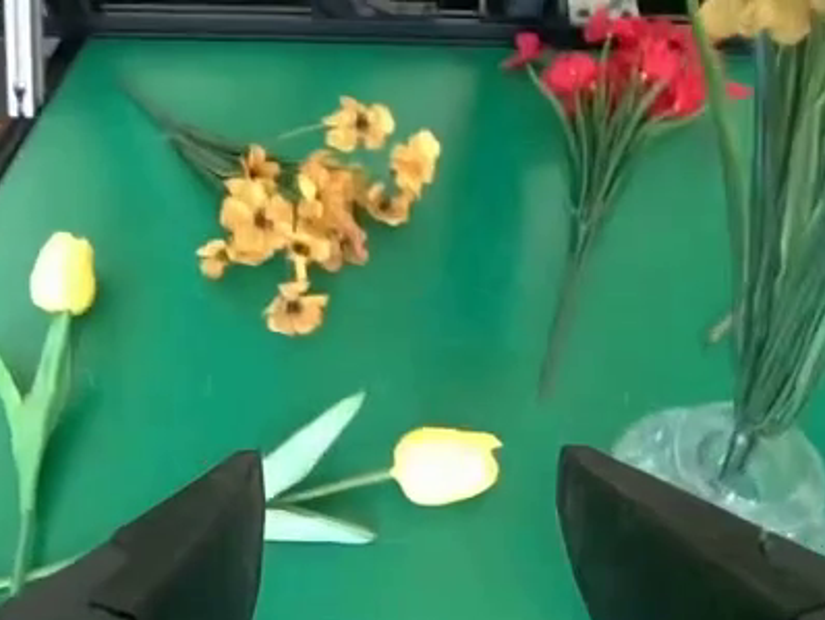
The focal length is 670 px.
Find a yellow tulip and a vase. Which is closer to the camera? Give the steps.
Yellow tulip: at (65, 260), depth ≈ 36.6 cm
Vase: at (761, 477), depth ≈ 20.5 cm
Compare the depths: 20.5 < 36.6
Closer to the camera: vase
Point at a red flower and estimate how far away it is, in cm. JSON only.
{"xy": [527, 40], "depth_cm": 50.5}
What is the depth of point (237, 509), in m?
0.09
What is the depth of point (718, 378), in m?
0.34
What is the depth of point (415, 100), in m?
0.49
